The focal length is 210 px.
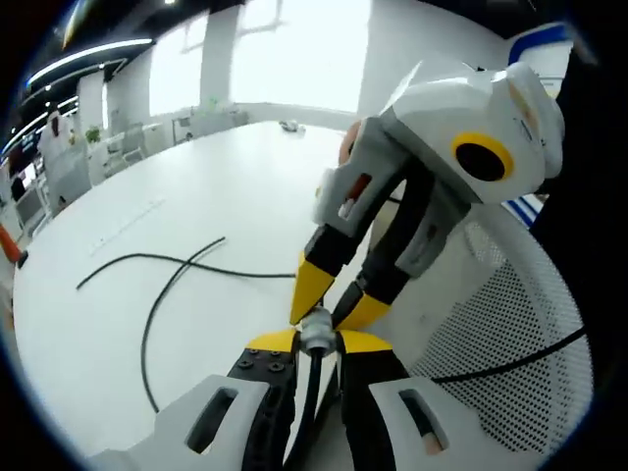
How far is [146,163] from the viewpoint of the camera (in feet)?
2.394

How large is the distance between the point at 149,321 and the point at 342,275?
13.02 inches

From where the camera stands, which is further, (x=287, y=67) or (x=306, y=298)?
(x=287, y=67)

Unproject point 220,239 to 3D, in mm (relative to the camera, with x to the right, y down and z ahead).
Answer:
(-189, 5, 376)

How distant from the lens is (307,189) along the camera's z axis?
599 millimetres

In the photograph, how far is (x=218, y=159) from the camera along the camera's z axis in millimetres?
764

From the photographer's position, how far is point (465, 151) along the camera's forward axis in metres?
0.061

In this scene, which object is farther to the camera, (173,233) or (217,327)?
(173,233)

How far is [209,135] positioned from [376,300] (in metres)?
1.503

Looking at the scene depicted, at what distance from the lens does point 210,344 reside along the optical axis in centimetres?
22.0

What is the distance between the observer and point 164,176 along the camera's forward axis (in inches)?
23.88

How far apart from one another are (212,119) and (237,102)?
4.045 feet

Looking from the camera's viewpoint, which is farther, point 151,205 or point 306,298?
point 151,205

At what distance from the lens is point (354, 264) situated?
14.77 inches

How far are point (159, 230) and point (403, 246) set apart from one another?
1.605ft

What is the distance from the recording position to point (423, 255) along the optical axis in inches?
4.39

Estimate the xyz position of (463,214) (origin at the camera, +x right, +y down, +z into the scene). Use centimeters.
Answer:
(9.2, -1.4, 10.6)
